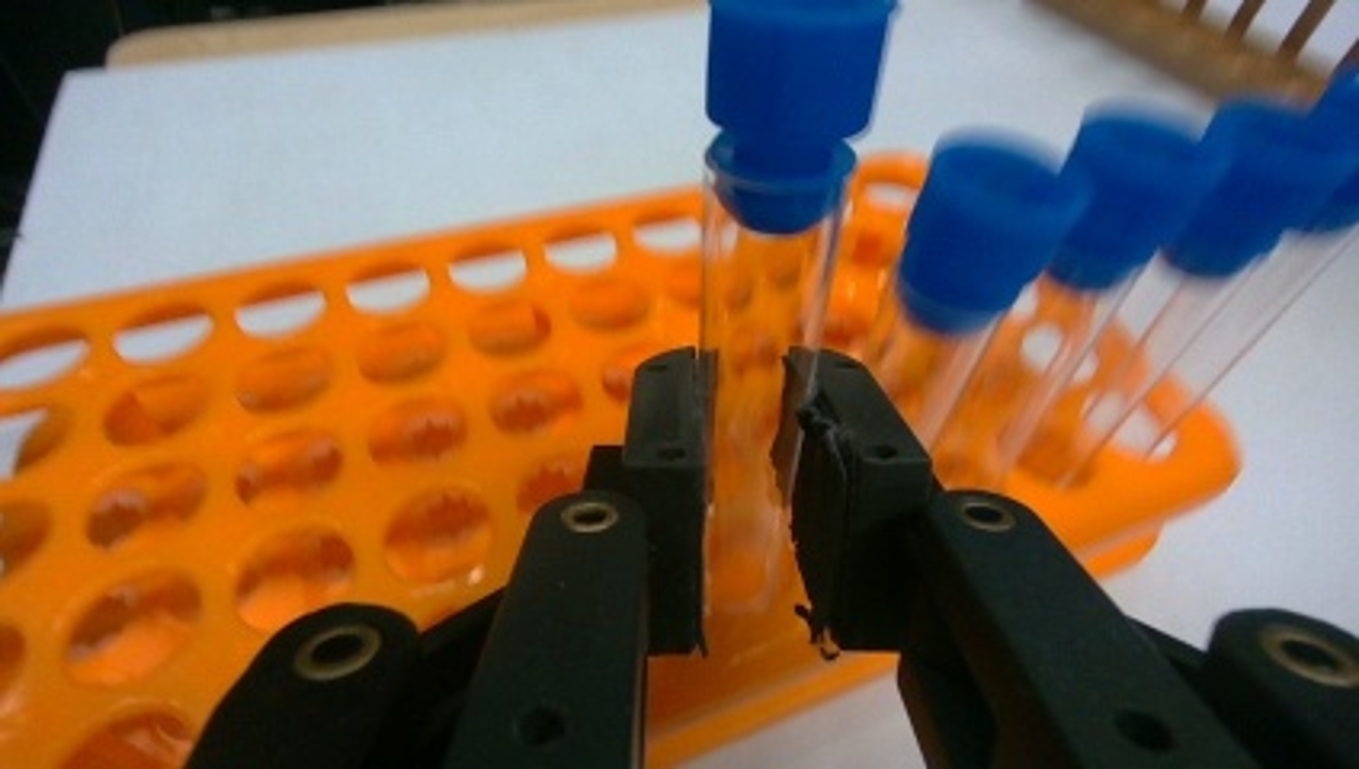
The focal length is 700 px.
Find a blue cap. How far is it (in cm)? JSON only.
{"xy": [998, 206], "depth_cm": 6.8}
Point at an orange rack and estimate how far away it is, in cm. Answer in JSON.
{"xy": [296, 430], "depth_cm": 12.8}
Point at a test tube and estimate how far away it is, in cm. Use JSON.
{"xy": [796, 52], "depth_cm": 5.0}
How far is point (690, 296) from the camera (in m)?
0.163
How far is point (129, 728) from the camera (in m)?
0.096
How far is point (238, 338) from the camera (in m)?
0.143
